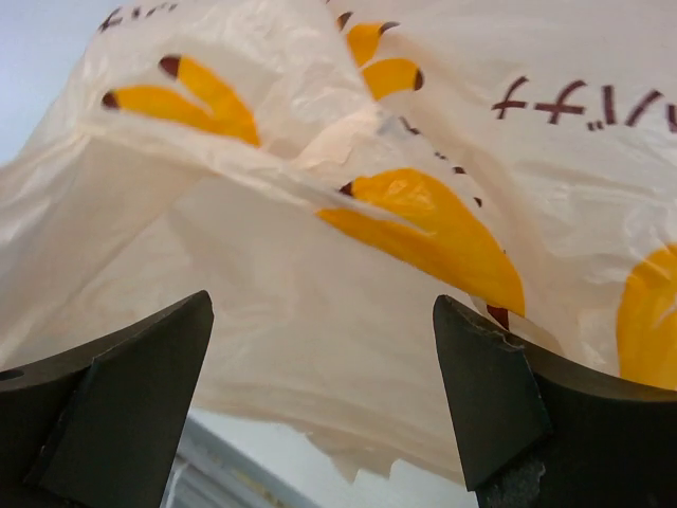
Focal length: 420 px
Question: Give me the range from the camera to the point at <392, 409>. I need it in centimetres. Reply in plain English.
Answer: It's roughly 28.1 cm from the lens.

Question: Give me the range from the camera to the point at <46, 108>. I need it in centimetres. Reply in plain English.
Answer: It's roughly 43.3 cm from the lens.

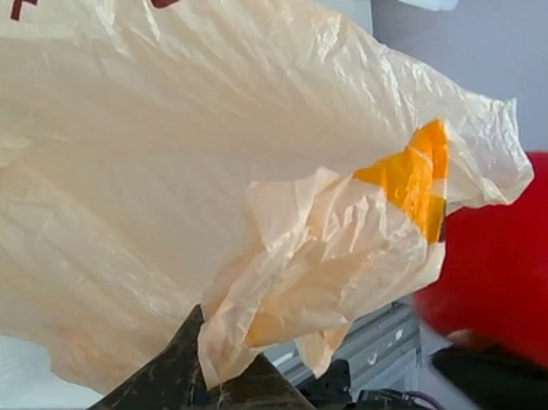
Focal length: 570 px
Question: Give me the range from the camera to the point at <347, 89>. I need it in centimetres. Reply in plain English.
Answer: It's roughly 14.3 cm from the lens.

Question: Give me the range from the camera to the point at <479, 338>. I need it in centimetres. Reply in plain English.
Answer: It's roughly 18.5 cm from the lens.

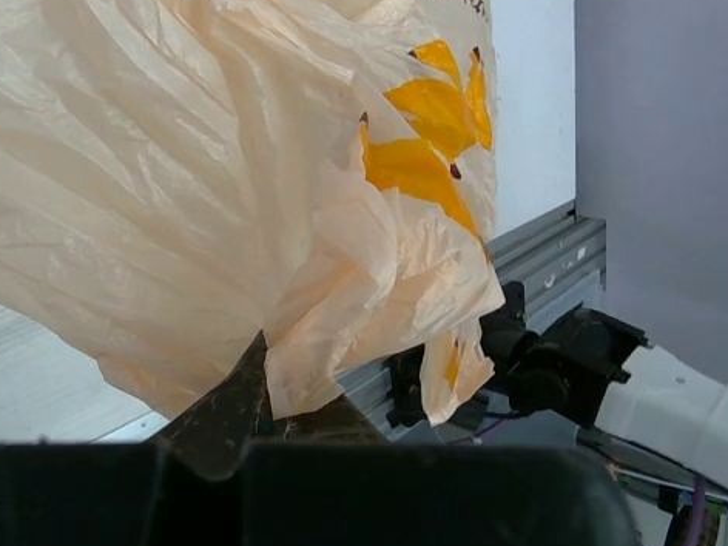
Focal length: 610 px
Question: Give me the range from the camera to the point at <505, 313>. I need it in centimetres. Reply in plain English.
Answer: It's roughly 61.7 cm from the lens.

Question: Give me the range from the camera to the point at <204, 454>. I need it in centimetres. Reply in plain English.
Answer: It's roughly 7.5 cm from the lens.

